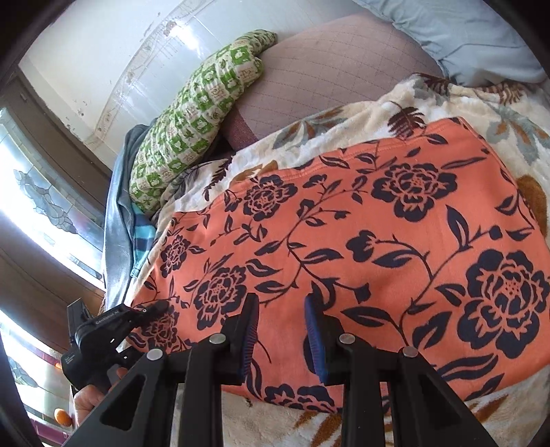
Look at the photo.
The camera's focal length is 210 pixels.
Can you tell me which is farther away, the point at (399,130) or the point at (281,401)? The point at (399,130).
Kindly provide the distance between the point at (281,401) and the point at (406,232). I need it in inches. 6.0 inches.
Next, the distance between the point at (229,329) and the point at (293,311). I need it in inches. 2.6 inches.
